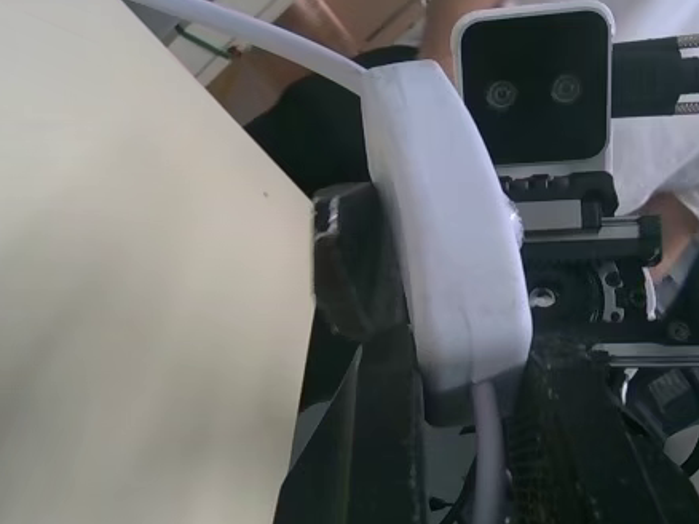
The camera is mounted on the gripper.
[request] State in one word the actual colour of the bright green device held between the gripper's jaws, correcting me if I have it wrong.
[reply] White
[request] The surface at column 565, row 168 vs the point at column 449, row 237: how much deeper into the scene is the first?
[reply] 10.3 cm
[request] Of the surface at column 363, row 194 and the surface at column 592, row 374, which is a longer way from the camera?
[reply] The surface at column 363, row 194
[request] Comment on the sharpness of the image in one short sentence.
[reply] The image is somewhat soft and slightly blurry.
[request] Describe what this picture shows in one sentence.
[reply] A dark gripper holds a white, box-like device with a cable at each end beside a pale flat surface, with other equipment and part of a person in the background.
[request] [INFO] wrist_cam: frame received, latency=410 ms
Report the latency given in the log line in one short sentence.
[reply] The latency is 410 ms.
